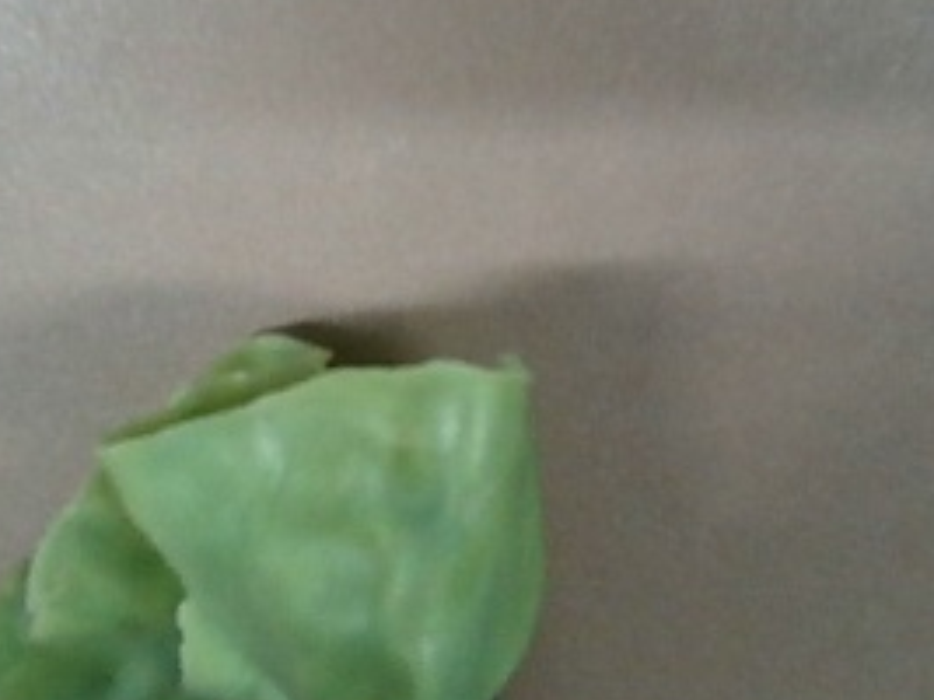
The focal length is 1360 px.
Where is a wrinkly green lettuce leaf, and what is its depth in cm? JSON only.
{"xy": [302, 547], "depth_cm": 13.0}
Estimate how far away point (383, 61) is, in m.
0.15
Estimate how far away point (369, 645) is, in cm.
12.8
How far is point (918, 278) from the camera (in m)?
0.16
